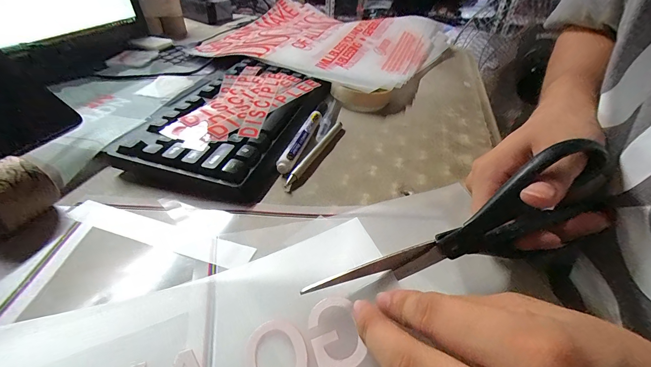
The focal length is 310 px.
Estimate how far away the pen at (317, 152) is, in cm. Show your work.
Opposite edges: (342, 124), (285, 191)
True size across the line of sight ≈ 9.2 cm
Size in pixels = √((342 - 285)² + (191 - 124)²) = 88 px
Depth = focal length × true size / size in pixels = 310 × 9.2 / 88 = 32.4 cm
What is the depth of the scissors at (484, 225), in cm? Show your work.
Opposite edges: (303, 294), (579, 138)
True size across the line of sight ≈ 18.9 cm
Size in pixels = √((579 - 303)² + (294 - 138)²) = 317 px
Depth = focal length × true size / size in pixels = 310 × 18.9 / 317 = 18.5 cm
